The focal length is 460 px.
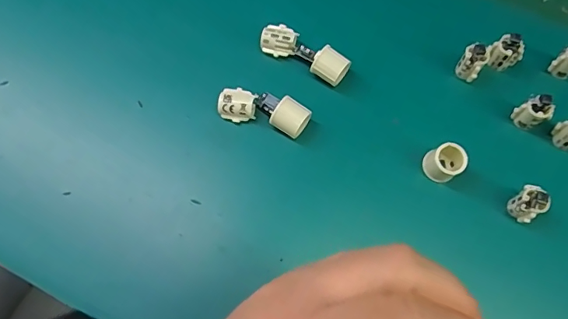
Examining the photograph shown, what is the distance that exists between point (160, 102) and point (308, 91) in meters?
0.096

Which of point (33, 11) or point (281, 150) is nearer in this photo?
point (281, 150)

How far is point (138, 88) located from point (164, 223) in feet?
0.308

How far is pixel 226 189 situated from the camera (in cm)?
28.1

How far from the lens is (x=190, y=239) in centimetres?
27.0

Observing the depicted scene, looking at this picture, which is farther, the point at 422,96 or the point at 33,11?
the point at 33,11

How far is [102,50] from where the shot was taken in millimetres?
317

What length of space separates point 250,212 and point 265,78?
0.087m

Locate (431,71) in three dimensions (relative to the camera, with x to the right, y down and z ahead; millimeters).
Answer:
(97, -58, 303)

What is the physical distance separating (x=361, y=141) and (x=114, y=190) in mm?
154

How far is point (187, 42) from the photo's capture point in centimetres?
31.6

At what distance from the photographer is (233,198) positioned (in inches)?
11.01

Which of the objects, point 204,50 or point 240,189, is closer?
point 240,189

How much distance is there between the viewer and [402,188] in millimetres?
281

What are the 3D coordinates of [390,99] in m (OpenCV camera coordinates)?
(0.068, -0.039, 0.296)

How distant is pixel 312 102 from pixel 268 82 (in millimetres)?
32

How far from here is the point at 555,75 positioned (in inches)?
11.75

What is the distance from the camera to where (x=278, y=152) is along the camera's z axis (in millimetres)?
288

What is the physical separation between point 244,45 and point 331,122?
8.1cm

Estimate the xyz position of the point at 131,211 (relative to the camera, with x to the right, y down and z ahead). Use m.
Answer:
(-0.090, 0.031, 0.273)

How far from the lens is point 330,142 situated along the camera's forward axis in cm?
28.8
